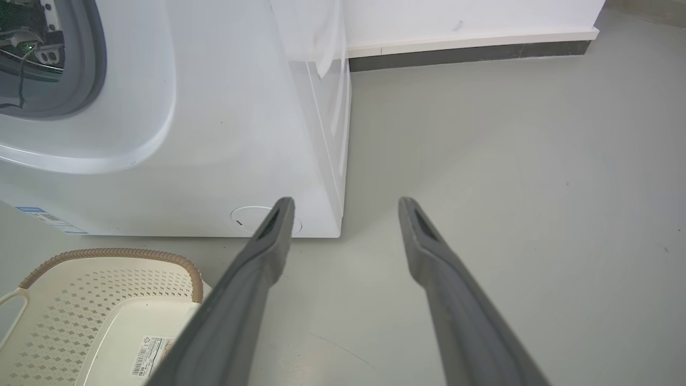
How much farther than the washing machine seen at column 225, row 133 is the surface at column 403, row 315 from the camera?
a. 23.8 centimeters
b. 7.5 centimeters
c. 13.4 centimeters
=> c.
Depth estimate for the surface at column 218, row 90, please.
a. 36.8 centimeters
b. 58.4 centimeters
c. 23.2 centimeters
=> c.
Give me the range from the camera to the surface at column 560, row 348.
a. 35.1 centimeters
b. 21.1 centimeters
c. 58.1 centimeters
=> a.
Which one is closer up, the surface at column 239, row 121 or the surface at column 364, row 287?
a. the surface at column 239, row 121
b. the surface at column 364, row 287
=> a.
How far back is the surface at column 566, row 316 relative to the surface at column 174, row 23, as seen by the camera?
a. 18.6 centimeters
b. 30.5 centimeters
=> a.
